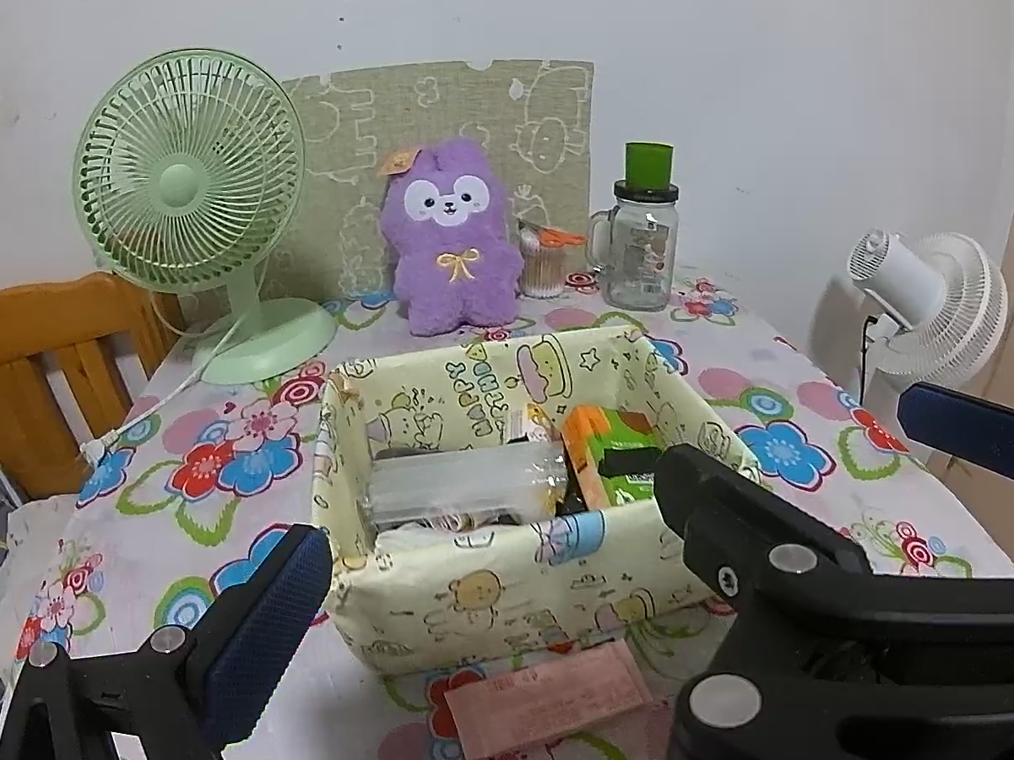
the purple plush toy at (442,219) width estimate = 118 millimetres
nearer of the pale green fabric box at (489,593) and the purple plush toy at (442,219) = The pale green fabric box
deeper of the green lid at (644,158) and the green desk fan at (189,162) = The green lid
